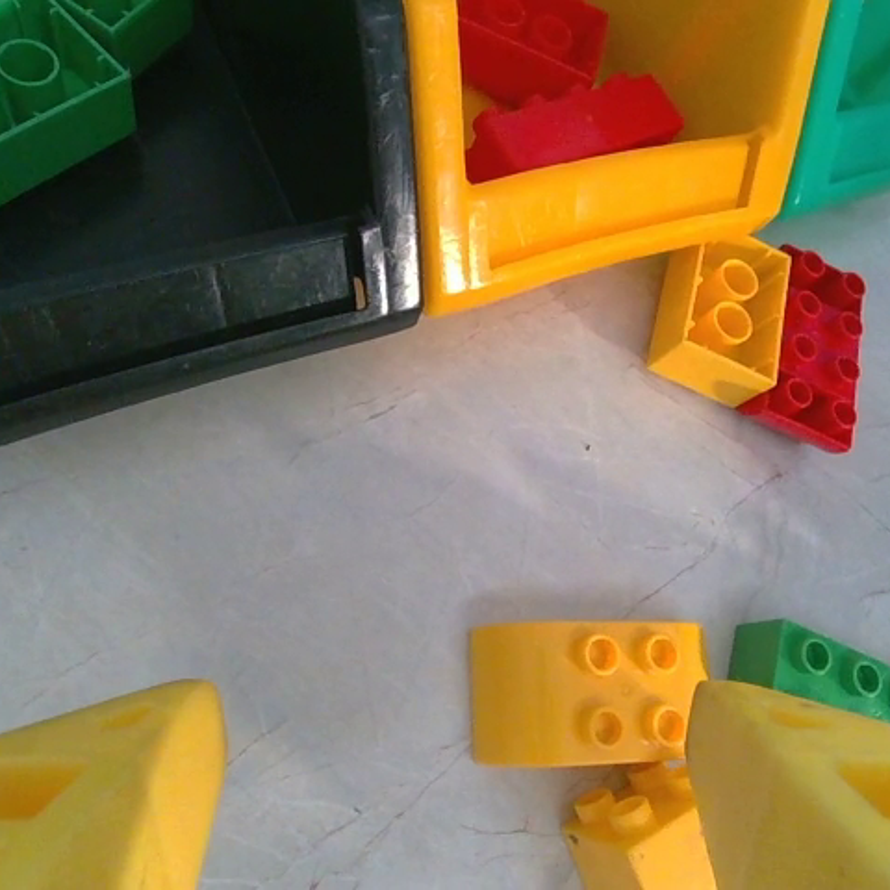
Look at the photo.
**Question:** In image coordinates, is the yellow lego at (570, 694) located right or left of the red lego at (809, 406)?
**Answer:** Left.

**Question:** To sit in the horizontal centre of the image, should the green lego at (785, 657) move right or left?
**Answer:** Left.

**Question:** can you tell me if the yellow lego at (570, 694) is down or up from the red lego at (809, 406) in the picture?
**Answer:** Down.

